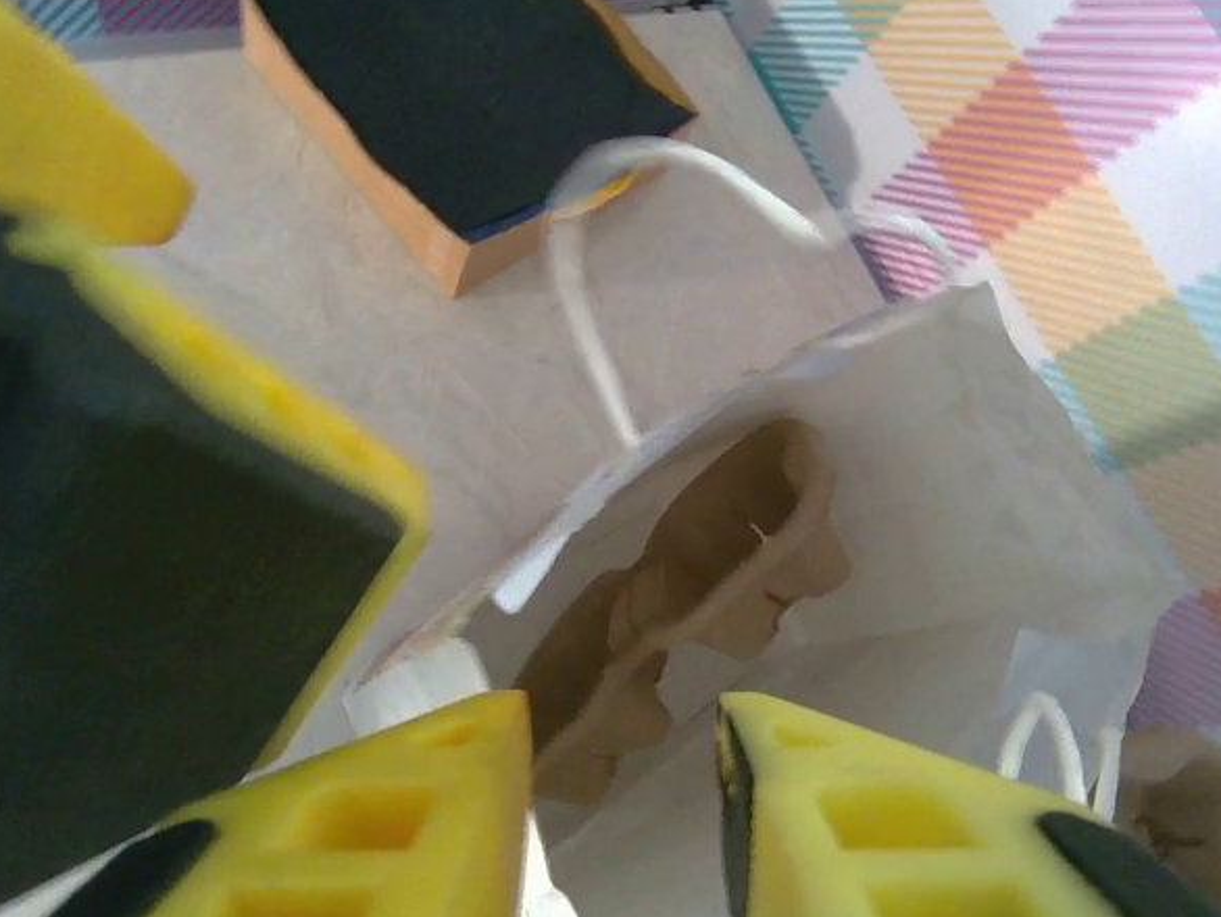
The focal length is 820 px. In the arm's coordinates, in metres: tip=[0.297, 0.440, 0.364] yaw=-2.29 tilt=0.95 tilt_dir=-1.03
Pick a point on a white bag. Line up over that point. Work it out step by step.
White bag: pixel (1007, 580)
Where the gripper would land: (334, 785)
Error right in the image ≈ 0.203 m
Error up in the image ≈ 0.064 m
Image right, in the arm's axes = (cos(yaw), sin(yaw)) = (cos(-2.29), sin(-2.29)) = (-0.659, -0.752)
Image up, in the arm's axes = (-sin(yaw), cos(yaw)) = (0.752, -0.659)
Move = error right × image right + error up × image up = 0.203 × (-0.659, -0.752) + 0.064 × (0.752, -0.659) = (-0.086, -0.195) m
New position = tip + move = (0.297, 0.440) + (-0.086, -0.195) = (0.211, 0.245) m
Length of the move = √((-0.086)² + (-0.195)²) = 0.213 m
Lined up before moving (within 0.02 m)? 0.213 ≥ 0.02, so no
